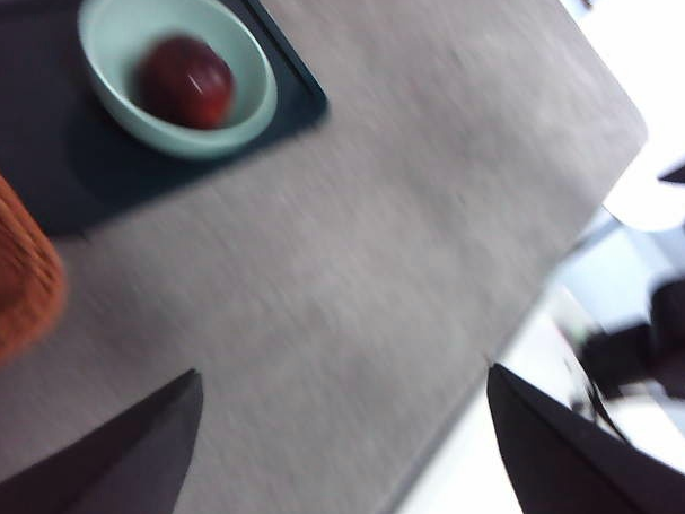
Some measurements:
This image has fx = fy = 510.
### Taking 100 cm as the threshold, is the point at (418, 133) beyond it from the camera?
No.

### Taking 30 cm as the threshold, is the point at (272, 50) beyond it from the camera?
Yes.

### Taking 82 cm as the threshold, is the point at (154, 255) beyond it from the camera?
No.

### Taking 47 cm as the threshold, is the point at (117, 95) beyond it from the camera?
No.

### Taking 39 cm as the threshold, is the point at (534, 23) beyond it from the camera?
Yes.

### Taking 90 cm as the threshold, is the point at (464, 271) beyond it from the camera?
No.

